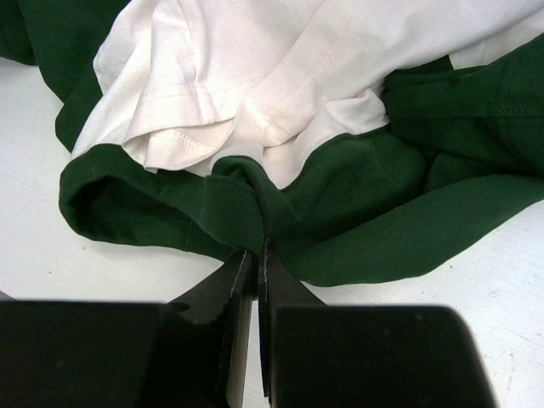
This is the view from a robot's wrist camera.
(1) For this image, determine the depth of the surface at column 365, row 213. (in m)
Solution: Around 0.214 meters.
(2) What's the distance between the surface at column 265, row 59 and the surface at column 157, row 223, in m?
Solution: About 0.139 meters.
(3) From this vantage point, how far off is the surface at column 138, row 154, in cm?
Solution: The surface at column 138, row 154 sits about 20.5 centimeters away.
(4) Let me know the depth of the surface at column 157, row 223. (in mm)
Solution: The camera is 244 millimeters from the surface at column 157, row 223.
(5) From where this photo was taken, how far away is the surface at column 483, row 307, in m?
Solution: Approximately 0.232 meters.
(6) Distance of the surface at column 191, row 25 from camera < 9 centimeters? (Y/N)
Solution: N
